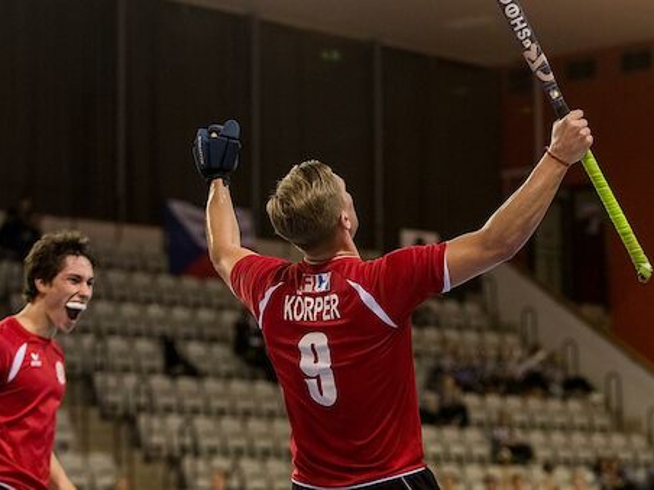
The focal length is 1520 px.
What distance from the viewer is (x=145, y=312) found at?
1763 cm

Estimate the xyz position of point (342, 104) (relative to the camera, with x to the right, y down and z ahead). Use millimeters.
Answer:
(227, -2096, 22702)

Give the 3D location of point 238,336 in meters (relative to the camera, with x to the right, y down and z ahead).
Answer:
(-1.04, 1.07, 17.78)

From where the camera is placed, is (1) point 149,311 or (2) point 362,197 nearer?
(1) point 149,311

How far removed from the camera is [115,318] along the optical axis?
56.4 feet

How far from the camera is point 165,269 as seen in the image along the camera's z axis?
1949 centimetres

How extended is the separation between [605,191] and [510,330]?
61.5 ft

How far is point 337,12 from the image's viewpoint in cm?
2125

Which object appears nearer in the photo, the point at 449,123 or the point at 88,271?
the point at 88,271

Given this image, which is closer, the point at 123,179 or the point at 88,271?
the point at 88,271

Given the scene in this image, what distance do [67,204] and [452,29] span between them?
20.4ft

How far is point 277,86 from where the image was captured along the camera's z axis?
2201cm

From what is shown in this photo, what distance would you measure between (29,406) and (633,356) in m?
16.2

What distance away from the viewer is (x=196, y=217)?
65.1ft

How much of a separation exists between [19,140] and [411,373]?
15.7 m

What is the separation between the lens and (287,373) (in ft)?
14.3

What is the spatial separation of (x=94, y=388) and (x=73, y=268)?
9.66 meters

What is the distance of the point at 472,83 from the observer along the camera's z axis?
24.1m

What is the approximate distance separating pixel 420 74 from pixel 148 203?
5.46 m

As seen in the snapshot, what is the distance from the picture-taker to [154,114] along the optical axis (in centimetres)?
2049

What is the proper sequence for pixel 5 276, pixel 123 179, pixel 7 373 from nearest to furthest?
pixel 7 373, pixel 5 276, pixel 123 179

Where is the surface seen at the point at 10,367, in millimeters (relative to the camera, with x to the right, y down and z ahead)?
(-1236, 481, 5958)

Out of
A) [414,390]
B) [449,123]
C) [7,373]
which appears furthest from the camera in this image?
[449,123]
